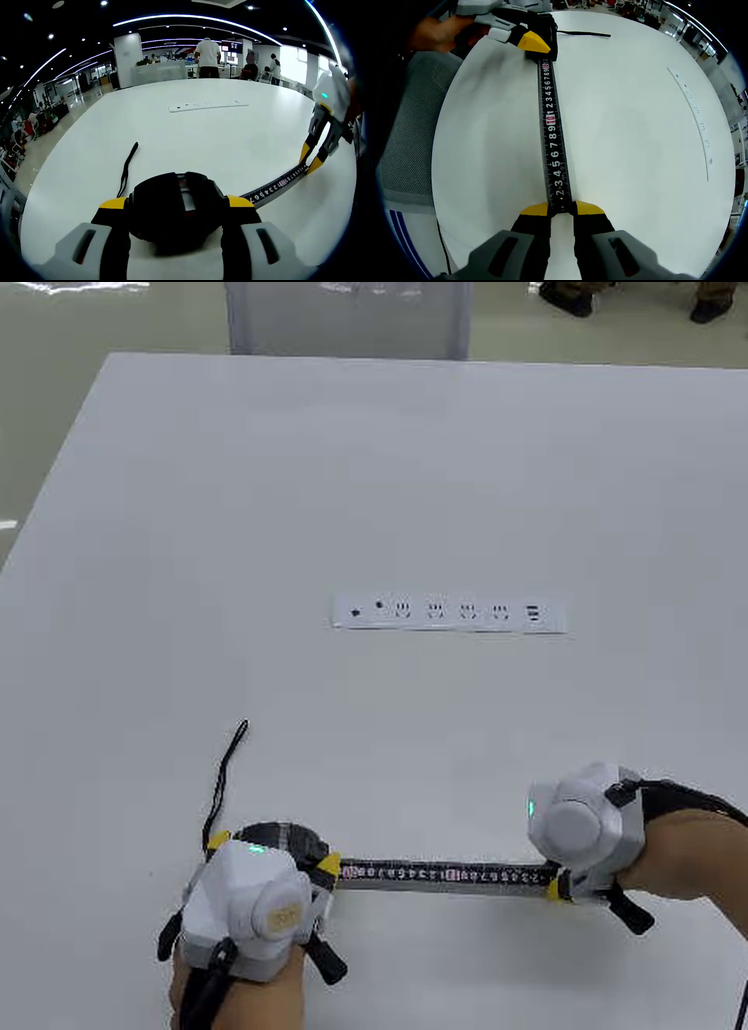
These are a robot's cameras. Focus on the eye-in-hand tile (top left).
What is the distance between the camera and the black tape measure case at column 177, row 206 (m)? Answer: About 0.070 metres.
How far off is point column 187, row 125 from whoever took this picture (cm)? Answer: About 30.6 centimetres.
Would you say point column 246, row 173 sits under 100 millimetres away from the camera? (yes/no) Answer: No.
